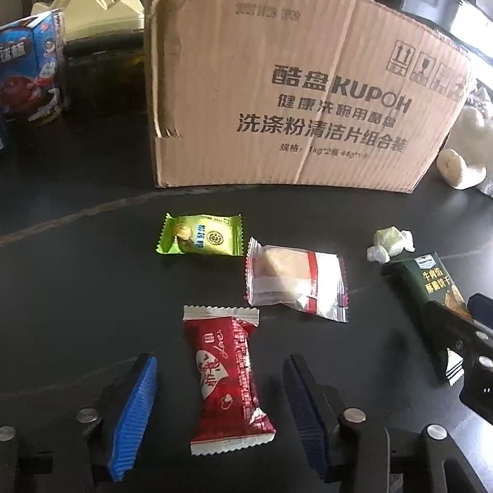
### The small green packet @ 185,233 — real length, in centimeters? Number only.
4.6

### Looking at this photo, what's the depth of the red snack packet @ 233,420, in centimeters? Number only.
10.7

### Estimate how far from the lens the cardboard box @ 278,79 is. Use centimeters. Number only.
13.0

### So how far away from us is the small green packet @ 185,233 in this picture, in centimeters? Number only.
15.8

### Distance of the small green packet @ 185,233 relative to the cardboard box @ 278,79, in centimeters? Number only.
10.4

